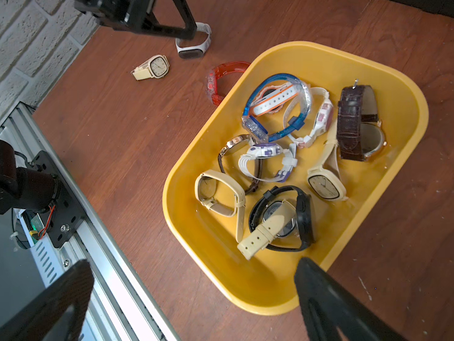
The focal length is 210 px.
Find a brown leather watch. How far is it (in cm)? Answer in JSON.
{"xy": [356, 112], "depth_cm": 18.9}
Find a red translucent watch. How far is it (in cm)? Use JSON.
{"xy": [238, 66], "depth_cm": 31.4}
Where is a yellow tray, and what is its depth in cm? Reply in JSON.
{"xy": [257, 284], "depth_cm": 21.0}
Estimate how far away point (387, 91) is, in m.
0.194
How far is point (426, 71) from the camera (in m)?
0.234
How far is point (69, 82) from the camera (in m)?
0.492
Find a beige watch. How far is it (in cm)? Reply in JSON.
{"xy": [205, 184], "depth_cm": 26.8}
